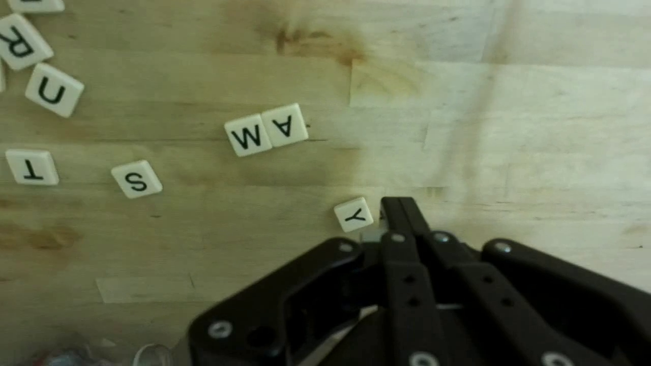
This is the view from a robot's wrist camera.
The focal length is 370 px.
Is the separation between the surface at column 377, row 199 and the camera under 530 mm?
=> Yes.
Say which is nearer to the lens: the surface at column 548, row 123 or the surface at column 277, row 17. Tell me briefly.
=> The surface at column 277, row 17 is in front.
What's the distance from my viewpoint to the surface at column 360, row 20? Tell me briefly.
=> Its depth is about 162 mm.
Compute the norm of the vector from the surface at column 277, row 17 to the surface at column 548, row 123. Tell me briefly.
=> Close to 146 mm.
